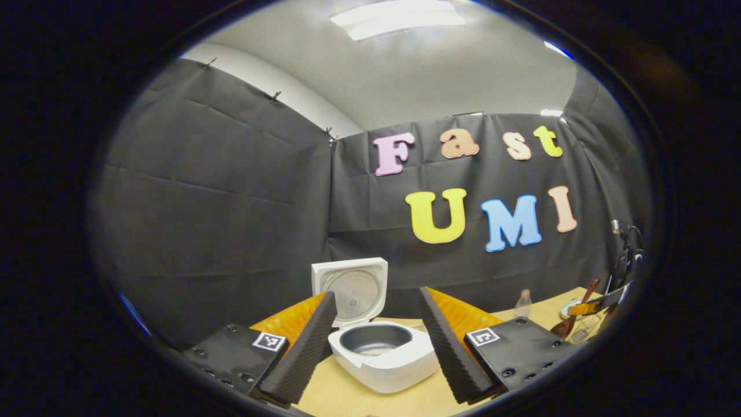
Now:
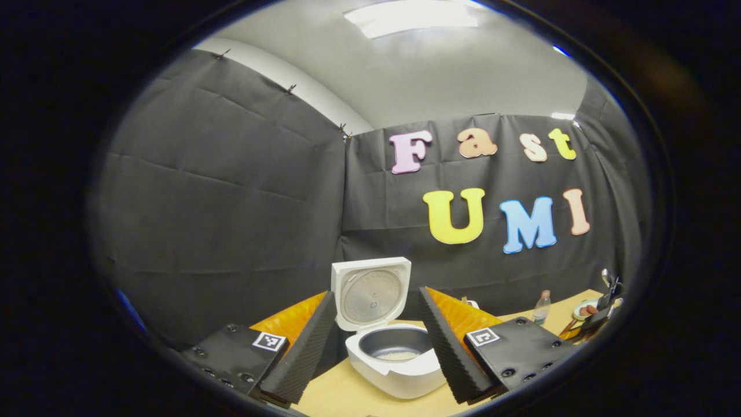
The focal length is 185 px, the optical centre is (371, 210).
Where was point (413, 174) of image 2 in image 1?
[396, 175]
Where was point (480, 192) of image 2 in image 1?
[462, 192]
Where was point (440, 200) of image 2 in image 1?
[422, 200]
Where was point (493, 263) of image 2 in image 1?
[476, 262]
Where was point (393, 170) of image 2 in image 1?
[377, 172]
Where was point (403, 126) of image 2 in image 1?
[387, 128]
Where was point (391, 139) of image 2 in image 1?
[375, 142]
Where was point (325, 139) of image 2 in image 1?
[311, 144]
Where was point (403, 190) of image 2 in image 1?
[386, 192]
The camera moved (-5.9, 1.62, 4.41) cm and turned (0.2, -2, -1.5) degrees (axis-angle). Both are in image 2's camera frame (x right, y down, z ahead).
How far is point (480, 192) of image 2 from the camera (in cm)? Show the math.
Same point in image 1: (462, 192)
Lens distortion: too large to triangulate
Estimated depth: about 94.0 cm
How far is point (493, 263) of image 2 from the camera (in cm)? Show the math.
Same point in image 1: (476, 262)
Lens distortion: too large to triangulate
Estimated depth: about 82.7 cm
